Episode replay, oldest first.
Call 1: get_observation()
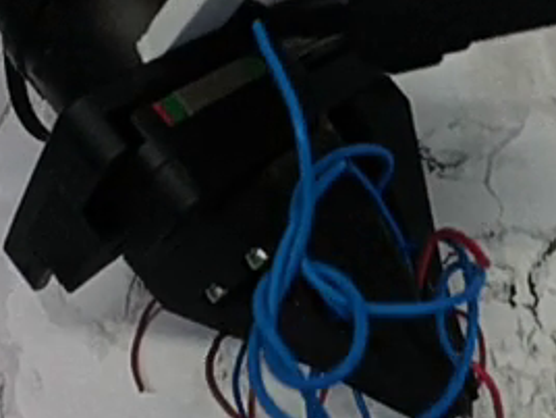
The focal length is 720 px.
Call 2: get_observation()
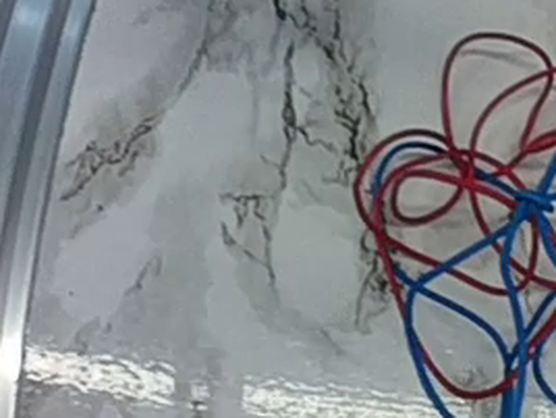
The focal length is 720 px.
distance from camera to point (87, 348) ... 8.7 in.
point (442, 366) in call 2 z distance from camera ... 7.4 in.
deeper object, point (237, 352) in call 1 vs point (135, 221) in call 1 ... Point (237, 352) in call 1.
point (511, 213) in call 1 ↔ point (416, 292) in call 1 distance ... 3.2 in.
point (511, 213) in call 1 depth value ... 8.6 in.
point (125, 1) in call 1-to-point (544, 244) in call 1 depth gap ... 2.6 in.
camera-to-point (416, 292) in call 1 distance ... 6.0 in.
